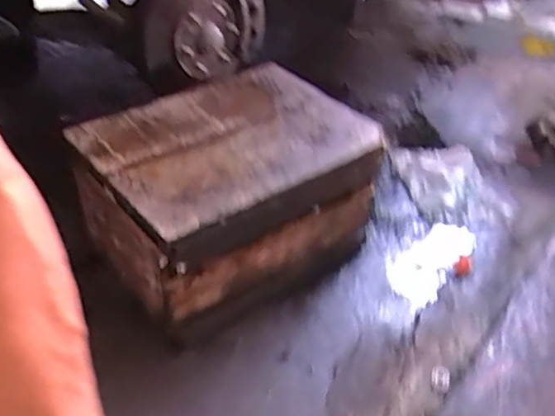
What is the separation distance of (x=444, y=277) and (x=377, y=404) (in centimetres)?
34.6

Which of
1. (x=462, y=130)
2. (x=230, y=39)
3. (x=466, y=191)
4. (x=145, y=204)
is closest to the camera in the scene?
(x=145, y=204)

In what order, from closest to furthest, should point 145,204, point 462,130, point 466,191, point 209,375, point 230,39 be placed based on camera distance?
1. point 145,204
2. point 209,375
3. point 230,39
4. point 466,191
5. point 462,130

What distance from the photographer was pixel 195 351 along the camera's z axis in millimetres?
1042

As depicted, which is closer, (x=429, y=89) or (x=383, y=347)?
(x=383, y=347)

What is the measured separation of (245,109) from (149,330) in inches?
19.86

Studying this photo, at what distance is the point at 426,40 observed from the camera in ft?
6.615

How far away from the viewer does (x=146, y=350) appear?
1025 mm

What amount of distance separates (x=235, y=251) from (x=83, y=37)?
67.7 centimetres

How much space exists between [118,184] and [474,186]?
985 millimetres

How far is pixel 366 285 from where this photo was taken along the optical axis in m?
1.226

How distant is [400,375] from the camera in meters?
1.034

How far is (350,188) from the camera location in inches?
43.79

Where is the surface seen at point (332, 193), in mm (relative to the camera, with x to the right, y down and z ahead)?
(109, -28, 1076)

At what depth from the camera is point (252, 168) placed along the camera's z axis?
1.009 metres

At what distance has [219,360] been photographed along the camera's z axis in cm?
103.8

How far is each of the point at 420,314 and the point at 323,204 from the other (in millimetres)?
338

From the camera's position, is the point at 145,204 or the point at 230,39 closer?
the point at 145,204

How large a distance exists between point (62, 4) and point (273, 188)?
72.6cm

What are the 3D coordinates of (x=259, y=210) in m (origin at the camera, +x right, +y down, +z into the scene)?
(-0.031, 0.005, 0.948)

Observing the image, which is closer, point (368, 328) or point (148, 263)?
point (148, 263)

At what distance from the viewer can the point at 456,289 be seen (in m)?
1.239

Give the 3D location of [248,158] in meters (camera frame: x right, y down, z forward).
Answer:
(-0.056, -0.095, 1.042)
